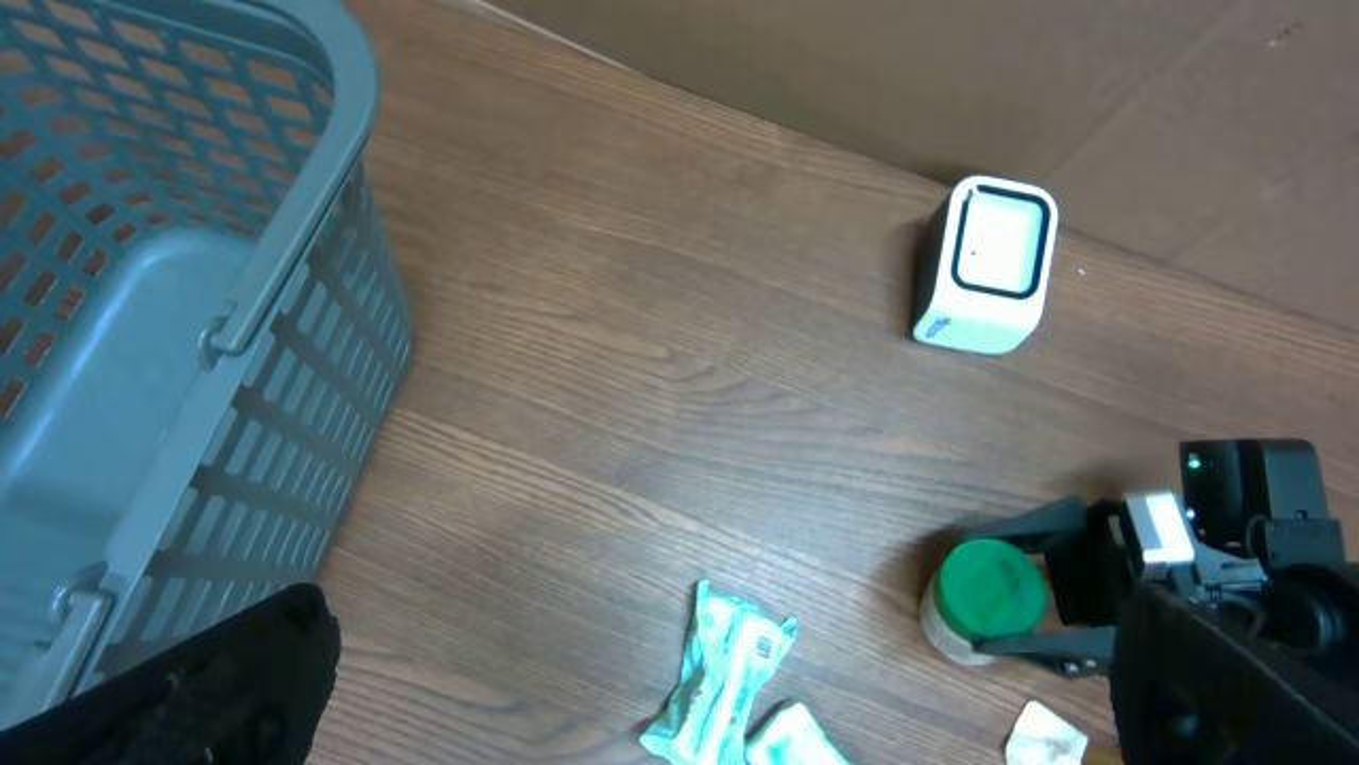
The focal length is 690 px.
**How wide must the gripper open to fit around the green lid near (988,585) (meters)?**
0.071 m.

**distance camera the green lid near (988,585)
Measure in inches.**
17.6 in.

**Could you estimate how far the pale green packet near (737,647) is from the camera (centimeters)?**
47.6 cm.

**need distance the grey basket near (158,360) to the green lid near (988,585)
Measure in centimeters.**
61.4 cm.

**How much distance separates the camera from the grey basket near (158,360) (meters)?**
0.511 m.

